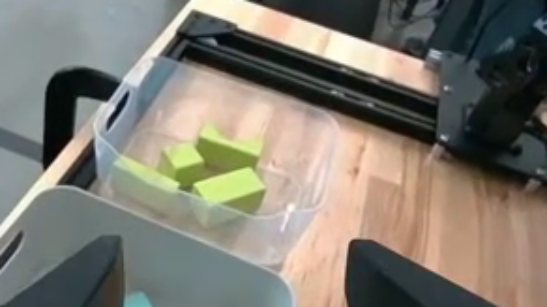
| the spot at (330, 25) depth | 217.4 centimeters |
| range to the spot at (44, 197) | 40.6 centimeters |
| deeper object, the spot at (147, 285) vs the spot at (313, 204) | the spot at (313, 204) |
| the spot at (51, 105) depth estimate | 60.3 centimeters |
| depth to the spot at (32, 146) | 175.5 centimeters |
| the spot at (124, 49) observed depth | 226.0 centimeters |
